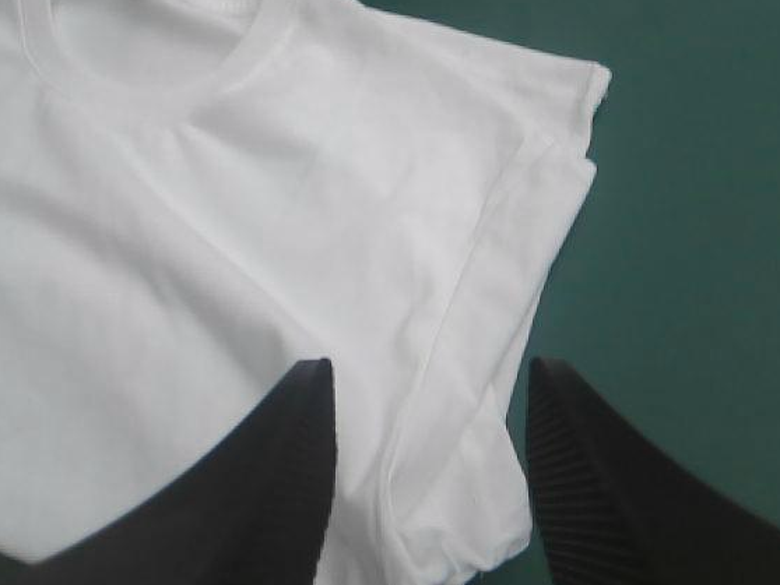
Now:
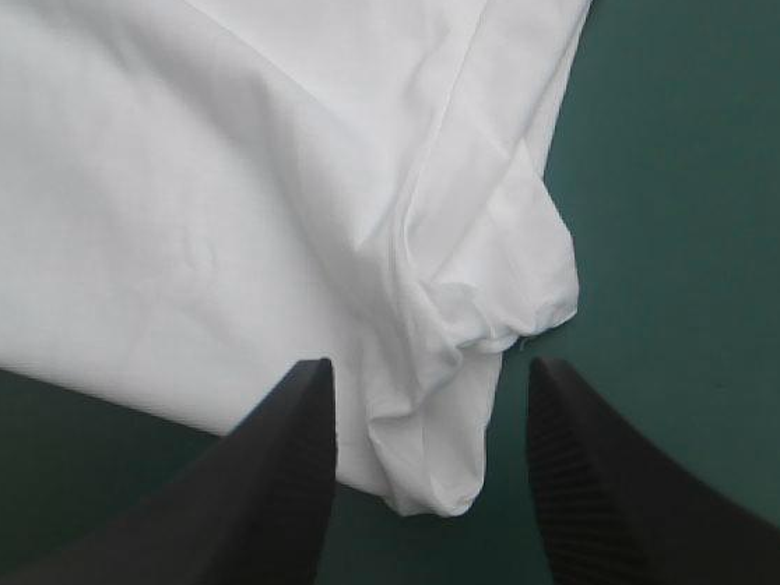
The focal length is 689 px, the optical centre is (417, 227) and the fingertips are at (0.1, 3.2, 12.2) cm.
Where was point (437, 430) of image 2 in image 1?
out of view
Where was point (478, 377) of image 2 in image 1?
out of view
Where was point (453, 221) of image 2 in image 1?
[429, 463]
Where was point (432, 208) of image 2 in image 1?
[412, 459]
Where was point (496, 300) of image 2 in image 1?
[461, 537]
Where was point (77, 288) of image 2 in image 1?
[106, 501]
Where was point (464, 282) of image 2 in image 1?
[435, 525]
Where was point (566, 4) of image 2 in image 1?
[529, 274]
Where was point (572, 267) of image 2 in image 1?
[526, 507]
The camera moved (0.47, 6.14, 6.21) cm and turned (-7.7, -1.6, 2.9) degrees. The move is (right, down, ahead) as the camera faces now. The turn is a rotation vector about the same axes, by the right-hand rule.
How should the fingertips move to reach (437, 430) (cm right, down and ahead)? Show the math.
Same point in image 1: out of view, so can't triangulate
Estimated depth ≈ 22.8 cm
Right of the camera = (x − centre x) × depth ÷ focal length = (437 − 417) × 22.8 ÷ 689 = 0.7 cm
Down from the camera = (y − centre y) × depth ÷ focal length = (430 − 227) × 22.8 ÷ 689 = 6.7 cm
From the fingertips = (right, down, depth) − fingertips = (0.7, 6.7, 22.8) − (0.1, 3.2, 12.2) = (0.6, 3.5, 10.6) cm
If I closed now, would that point be between the fingertips? no
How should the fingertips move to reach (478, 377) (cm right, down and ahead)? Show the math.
Same point in image 1: out of view, so can't triangulate
Estimated depth ≈ 23.0 cm
Right of the camera = (x − centre x) × depth ÷ focal length = (478 − 417) × 23.0 ÷ 689 = 2.0 cm
Down from the camera = (y − centre y) × depth ÷ focal length = (377 − 227) × 23.0 ÷ 689 = 5.0 cm
From the fingertips = (right, down, depth) − fingertips = (2.0, 5.0, 23.0) − (0.1, 3.2, 12.2) = (1.9, 1.8, 10.8) cm
If I closed now, would that point be between the fingertips? no
